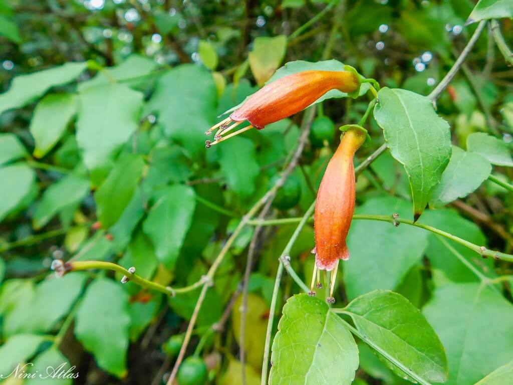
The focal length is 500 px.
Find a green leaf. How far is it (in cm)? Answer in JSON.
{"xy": [415, 140], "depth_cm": 9.4}
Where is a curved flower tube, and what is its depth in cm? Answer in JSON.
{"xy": [336, 206], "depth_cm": 9.3}
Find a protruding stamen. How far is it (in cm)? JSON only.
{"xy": [229, 136], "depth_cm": 10.0}
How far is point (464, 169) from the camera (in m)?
0.11
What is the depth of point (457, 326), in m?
0.12
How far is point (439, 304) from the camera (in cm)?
13.0
